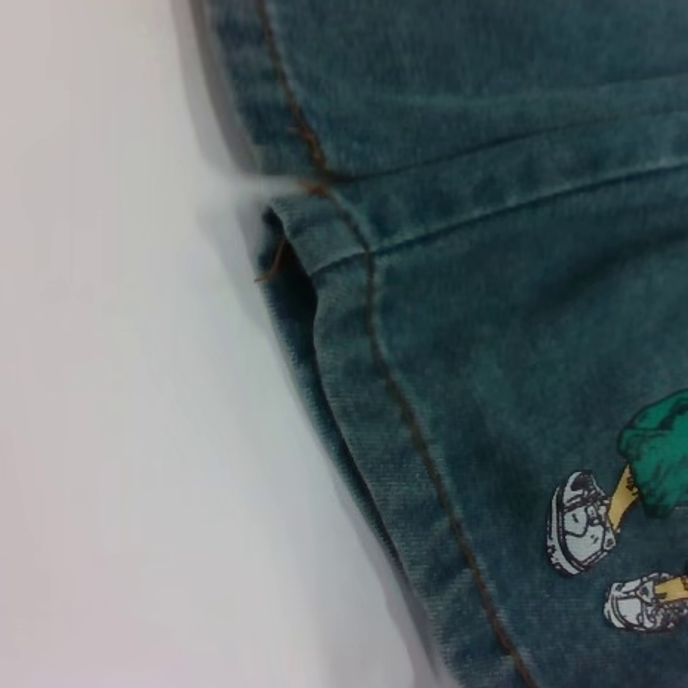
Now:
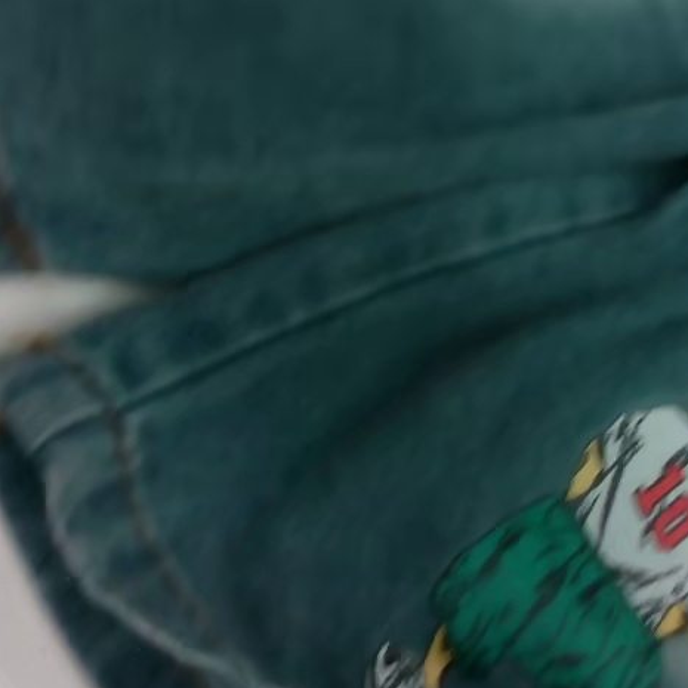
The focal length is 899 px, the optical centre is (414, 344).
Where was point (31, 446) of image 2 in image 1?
[312, 270]
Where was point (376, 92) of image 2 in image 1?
[572, 32]
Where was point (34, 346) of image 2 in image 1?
[315, 197]
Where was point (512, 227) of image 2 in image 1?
out of view
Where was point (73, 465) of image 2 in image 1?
[340, 292]
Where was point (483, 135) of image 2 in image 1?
[660, 76]
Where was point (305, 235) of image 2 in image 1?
[518, 136]
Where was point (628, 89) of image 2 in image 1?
out of view
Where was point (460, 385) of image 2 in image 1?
[641, 275]
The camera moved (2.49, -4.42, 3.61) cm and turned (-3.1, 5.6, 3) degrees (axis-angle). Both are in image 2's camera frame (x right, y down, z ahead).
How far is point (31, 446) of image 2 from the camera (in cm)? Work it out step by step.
Same point in image 1: (312, 270)
Lens distortion: small
Corrected for the turn = (312, 270) rotated by (3.1, -5.6, -3) degrees = (216, 227)
Shift in y = 227 - 446 = -219 px
Pixels from centre = 227 - 344 = -117 px
Depth = (focal length × move down - pixels from centre × move ahead) / shift = (899 × (-4.42) - (-117) × 3.61) / (-219) = (-3973.58 - (-422.37)) / (-219) = -3551.21 / (-219) = 16.2 cm
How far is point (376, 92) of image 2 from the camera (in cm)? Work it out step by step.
Same point in image 1: (572, 32)
Lens distortion: small
Corrected for the turn = (572, 32) rotated by (3.1, -5.6, -3) degrees = (467, -25)
Shift in y = -25 - 92 = -117 px
Pixels from centre = -25 - 344 = -369 px
Depth = (focal length × move down - pixels from centre × move ahead) / shift = (899 × (-4.42) - (-369) × 3.61) / (-117) = (-3973.58 - (-1332.09)) / (-117) = -2641.49 / (-117) = 22.6 cm
